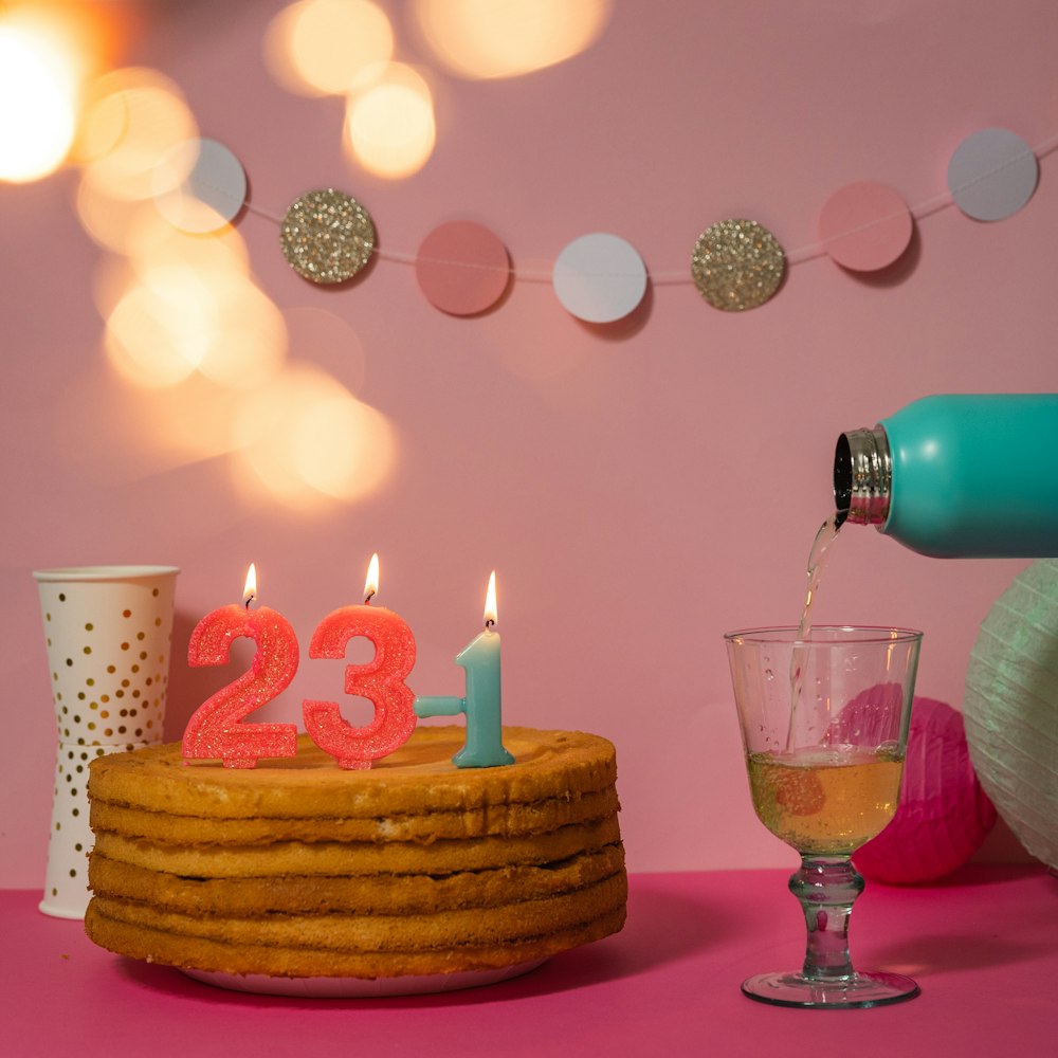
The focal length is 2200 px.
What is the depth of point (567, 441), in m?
1.11
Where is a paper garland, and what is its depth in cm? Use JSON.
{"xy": [613, 261], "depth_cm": 110.2}
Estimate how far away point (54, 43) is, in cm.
109.1
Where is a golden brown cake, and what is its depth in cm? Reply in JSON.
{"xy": [356, 860], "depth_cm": 85.7}
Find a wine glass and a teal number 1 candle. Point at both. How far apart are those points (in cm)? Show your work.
Wine glass: pixel (825, 783), depth ~ 85.9 cm
Teal number 1 candle: pixel (476, 696), depth ~ 90.8 cm
Offset across the image ~ 14.1 cm
Depth offset = 90.8 - 85.9 = 4.9 cm
Straight-line distance = sqrt(offset across the image**2 + depth offset**2) = sqrt(14.1**2 + 4.9**2) = 14.9 cm
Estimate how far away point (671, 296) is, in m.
1.11
